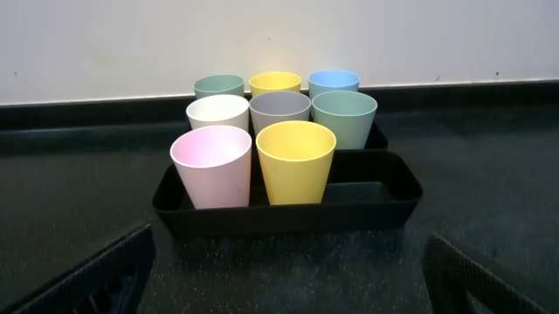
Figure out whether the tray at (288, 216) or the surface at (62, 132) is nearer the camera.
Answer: the tray at (288, 216)
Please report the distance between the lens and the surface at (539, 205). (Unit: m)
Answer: 0.302 metres
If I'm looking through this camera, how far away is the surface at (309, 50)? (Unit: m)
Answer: 0.445 metres
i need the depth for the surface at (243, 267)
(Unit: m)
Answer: 0.256 metres
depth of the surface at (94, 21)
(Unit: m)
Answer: 0.428 metres
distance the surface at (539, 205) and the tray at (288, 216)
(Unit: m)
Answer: 0.274 metres
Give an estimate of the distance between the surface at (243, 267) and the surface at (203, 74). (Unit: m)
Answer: 0.330 metres
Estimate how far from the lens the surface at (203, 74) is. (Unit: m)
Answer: 0.468 metres
